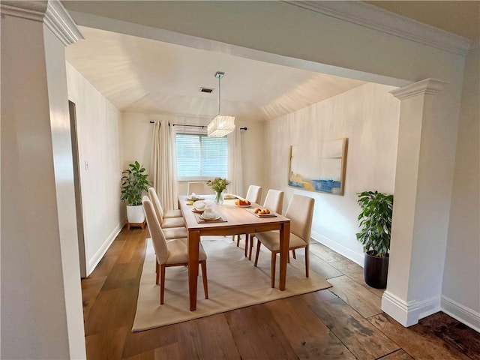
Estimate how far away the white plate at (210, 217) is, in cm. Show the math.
Edge pixels: (199, 217), (221, 217)
True size ≈ 21.8 cm
Size in pixels = 221 − 199 = 22 px
Focal length ≈ 210 px
Depth = focal length × true size / size in pixels = 210 × 21.8 / 22 = 208.1 cm
